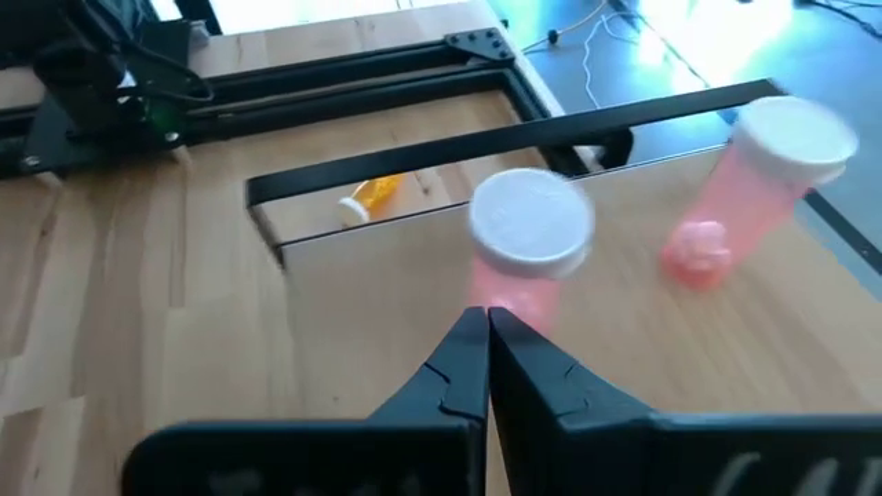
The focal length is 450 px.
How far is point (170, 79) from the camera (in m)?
0.397
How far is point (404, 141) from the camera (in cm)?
41.5
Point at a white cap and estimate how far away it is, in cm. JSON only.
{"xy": [531, 211], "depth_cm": 9.8}
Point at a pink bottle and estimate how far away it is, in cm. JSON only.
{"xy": [791, 146], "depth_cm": 11.1}
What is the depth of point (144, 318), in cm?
30.8
